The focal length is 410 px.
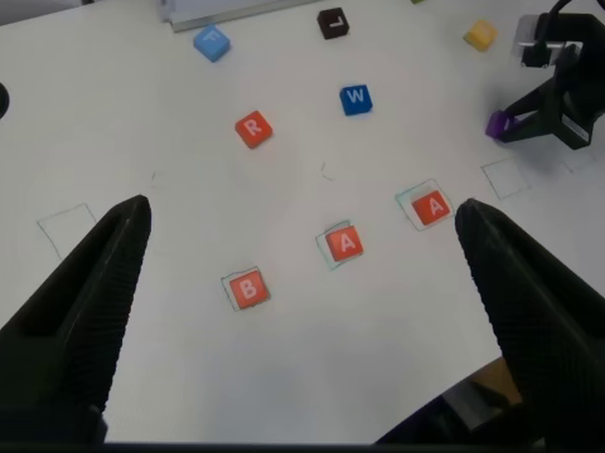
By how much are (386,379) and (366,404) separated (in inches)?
1.30

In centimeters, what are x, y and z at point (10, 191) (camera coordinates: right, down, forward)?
(-29.1, -3.5, 38.1)

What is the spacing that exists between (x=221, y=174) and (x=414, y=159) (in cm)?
22.8

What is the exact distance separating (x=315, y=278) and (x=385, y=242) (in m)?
0.090

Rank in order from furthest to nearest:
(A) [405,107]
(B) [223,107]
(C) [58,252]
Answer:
(A) [405,107] → (B) [223,107] → (C) [58,252]

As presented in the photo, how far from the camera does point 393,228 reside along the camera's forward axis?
467mm

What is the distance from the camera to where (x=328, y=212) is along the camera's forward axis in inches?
17.84

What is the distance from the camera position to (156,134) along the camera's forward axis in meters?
0.428

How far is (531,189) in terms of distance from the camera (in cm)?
52.2

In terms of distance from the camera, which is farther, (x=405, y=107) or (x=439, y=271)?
(x=405, y=107)

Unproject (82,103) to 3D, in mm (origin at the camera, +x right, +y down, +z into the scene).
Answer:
(-236, -132, 416)

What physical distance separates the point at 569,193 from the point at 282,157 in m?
0.365

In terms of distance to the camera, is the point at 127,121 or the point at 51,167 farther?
the point at 127,121

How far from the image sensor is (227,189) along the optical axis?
433 millimetres

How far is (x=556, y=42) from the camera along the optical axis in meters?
0.384

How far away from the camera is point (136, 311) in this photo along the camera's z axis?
1.260 feet

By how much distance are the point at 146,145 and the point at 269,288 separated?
7.90 inches

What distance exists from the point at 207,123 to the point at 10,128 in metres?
0.202

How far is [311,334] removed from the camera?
16.51 inches

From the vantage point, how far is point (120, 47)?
1.443 feet

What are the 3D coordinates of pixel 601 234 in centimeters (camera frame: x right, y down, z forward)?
(36.8, 1.0, 53.1)

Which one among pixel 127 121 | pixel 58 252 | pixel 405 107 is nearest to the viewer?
pixel 58 252
